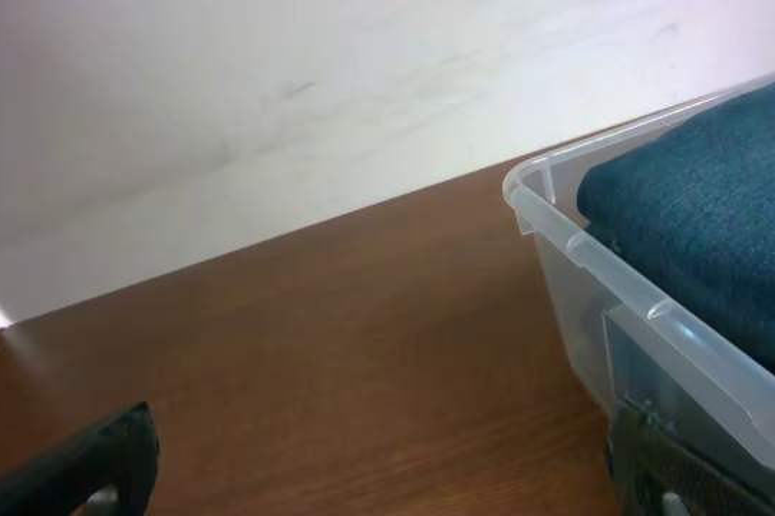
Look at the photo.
the container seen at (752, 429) sideways distance from gripper	right: 9.4 cm
the dark blue garment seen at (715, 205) sideways distance from gripper	right: 11.9 cm
depth to the dark blue garment	16.6 cm
gripper approach distance the container	1.6 cm
